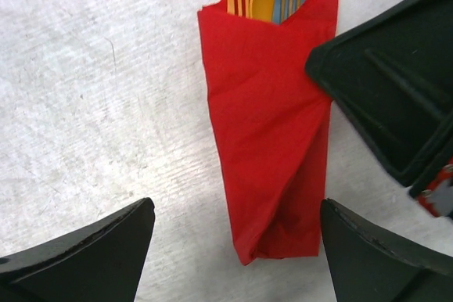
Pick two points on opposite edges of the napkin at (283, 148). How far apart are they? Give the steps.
Physical size ≈ 12.9 cm
Edge pixels: (270, 22), (295, 256)
Apparent size = sqrt((295 - 270)^2 + (256 - 22)^2) = 235 px
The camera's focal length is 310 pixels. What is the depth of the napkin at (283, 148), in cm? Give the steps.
Distance = focal length * physical size / apparent size = 310 * 12.9 / 235 = 17.0 cm
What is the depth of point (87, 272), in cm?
8.8
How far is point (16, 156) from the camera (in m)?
0.21
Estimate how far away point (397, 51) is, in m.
0.11
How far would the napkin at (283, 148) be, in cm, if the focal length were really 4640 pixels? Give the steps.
Distance = focal length * physical size / apparent size = 4640 * 12.9 / 235 = 254.7 cm
